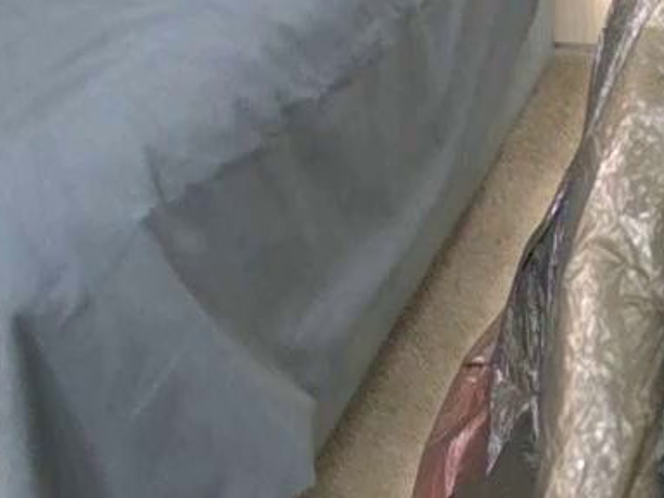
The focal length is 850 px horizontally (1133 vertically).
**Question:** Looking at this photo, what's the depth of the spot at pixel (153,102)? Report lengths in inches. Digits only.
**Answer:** 19

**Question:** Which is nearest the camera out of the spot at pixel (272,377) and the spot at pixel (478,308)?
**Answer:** spot at pixel (272,377)

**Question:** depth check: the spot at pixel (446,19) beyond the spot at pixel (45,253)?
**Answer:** yes

